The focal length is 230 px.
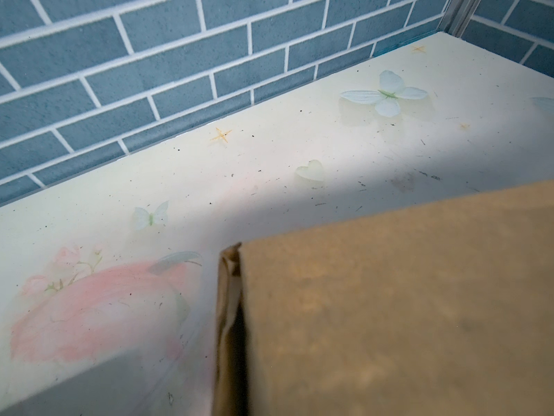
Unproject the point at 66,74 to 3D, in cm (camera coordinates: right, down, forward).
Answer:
(-23.8, -14.2, 24.4)

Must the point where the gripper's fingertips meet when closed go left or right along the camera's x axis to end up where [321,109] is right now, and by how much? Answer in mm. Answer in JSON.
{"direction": "right", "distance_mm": 74}

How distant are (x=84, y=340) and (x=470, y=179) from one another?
422 mm

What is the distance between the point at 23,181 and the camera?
0.282 m

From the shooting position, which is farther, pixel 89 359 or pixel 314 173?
pixel 314 173

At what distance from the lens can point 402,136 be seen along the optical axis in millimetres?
334

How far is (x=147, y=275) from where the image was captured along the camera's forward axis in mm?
213

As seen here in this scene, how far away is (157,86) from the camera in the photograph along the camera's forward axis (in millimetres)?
307

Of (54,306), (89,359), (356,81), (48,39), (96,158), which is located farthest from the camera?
(356,81)

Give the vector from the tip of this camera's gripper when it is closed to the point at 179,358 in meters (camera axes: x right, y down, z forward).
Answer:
(-0.067, 0.058, 0.086)

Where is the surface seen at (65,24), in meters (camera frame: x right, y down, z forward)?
(-0.214, -0.173, 0.222)

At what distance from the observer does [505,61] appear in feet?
1.426

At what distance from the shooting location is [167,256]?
225 millimetres

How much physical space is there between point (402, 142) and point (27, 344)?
451 mm

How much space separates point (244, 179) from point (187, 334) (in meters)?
0.171

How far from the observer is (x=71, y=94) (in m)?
0.257

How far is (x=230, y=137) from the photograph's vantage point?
0.330 meters

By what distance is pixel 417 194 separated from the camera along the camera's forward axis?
0.279 metres

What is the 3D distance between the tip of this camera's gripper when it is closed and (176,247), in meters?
0.171

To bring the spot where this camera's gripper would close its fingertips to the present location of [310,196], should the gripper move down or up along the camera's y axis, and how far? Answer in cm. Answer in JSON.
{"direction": "up", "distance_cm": 6.9}

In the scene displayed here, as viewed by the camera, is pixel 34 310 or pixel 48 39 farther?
pixel 48 39

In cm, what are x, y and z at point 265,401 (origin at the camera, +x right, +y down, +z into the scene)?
(-0.2, 3.4, 4.2)

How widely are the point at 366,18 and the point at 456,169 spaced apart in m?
0.284

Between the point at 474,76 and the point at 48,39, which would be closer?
the point at 48,39

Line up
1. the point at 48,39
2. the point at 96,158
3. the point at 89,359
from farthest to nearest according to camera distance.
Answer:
1. the point at 96,158
2. the point at 48,39
3. the point at 89,359

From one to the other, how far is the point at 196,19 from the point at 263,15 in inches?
3.61

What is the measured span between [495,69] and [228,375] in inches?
21.63
